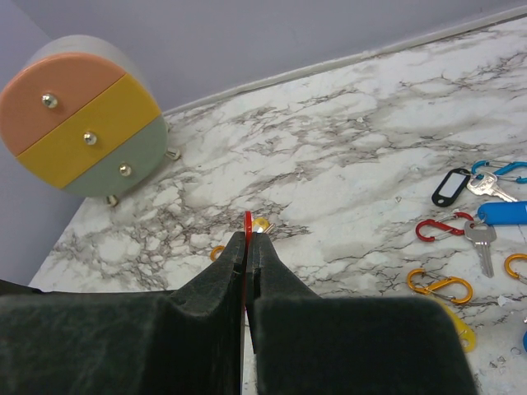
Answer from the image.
Operator: Can I get the width of the black tag, in cm?
Robot: Approx. 2.1 cm.
Operator: Whats the length of the black tag
Give it in cm.
Robot: Approx. 4.7 cm.
Operator: which one is more distant the black tag or the orange carabiner at x=443, y=281
Robot: The black tag.
